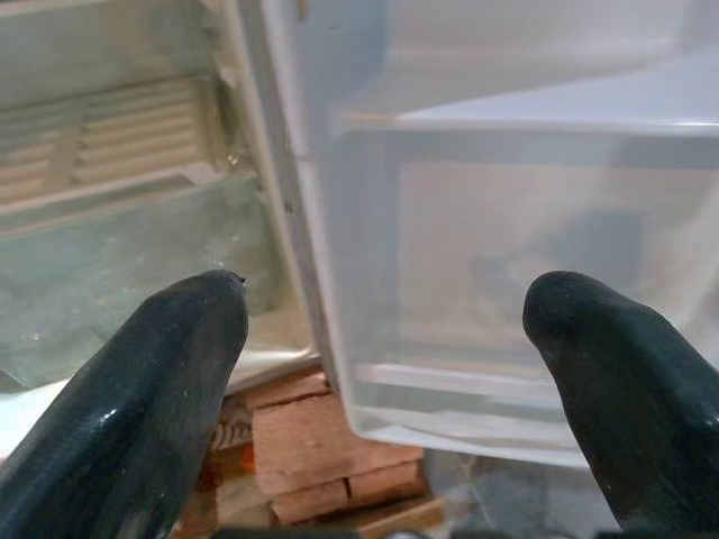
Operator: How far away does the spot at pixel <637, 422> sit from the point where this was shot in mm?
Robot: 67
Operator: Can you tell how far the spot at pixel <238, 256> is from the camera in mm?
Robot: 567
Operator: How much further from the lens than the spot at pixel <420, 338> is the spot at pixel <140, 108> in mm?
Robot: 117
